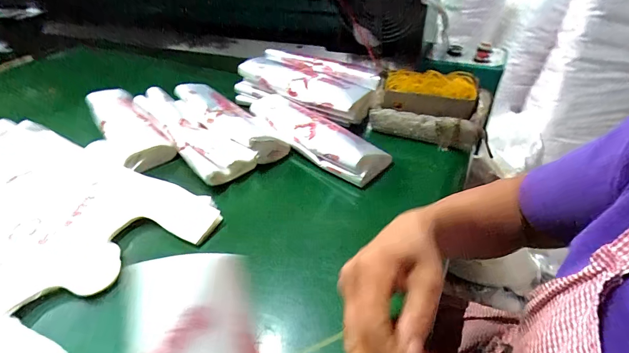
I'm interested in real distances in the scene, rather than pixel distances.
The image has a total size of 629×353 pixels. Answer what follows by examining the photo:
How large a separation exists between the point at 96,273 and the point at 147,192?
0.476ft

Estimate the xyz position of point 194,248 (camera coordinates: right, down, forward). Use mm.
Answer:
(-164, 99, 450)

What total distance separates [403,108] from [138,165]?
490 mm

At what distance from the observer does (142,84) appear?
1.21 meters

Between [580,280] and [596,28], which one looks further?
[596,28]

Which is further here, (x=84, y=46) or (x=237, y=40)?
(x=84, y=46)

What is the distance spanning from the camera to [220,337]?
0.24m

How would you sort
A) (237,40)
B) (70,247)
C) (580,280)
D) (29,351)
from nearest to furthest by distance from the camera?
(580,280) < (29,351) < (70,247) < (237,40)

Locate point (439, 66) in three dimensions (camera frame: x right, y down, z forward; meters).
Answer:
(0.241, -0.211, 0.633)

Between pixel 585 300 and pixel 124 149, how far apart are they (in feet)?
2.23

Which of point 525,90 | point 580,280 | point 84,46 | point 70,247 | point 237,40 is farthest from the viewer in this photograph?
point 525,90

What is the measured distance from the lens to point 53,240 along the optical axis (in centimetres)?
45.5

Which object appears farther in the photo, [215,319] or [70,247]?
[70,247]

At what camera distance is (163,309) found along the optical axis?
23.5 cm

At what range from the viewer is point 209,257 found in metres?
0.25

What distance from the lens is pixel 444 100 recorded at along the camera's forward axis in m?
0.60

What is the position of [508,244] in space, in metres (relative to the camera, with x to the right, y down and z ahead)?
(0.212, 0.075, 0.361)

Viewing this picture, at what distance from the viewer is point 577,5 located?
4.221 ft

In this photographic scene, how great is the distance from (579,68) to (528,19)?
456 mm

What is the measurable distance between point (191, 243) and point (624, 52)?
1.60 metres

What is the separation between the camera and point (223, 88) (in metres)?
1.06

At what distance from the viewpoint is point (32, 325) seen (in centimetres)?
36.7

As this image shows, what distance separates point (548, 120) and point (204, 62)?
1.35 m
